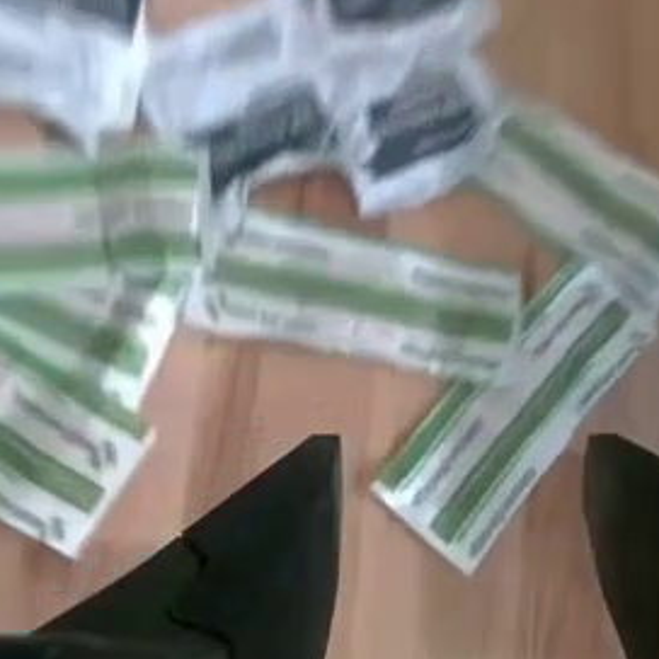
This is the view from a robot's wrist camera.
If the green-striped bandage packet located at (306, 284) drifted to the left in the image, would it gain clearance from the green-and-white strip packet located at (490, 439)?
Yes
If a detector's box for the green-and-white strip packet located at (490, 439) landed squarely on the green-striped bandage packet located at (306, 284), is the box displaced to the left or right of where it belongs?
Left
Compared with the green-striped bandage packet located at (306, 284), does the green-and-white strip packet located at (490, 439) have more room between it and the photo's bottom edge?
No
